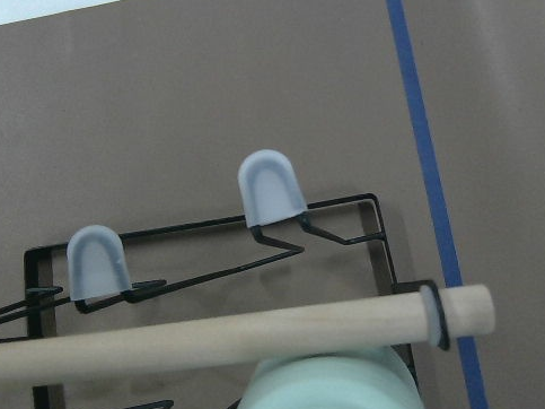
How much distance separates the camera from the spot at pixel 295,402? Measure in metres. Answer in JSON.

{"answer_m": 0.143}

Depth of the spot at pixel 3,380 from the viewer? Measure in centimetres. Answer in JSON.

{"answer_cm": 15.8}

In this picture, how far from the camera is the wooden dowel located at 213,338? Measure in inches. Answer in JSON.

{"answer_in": 5.9}

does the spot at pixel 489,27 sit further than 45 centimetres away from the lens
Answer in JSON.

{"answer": false}

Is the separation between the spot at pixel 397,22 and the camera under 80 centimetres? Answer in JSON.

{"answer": true}

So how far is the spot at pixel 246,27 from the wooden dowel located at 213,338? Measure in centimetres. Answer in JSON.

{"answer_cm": 26.8}

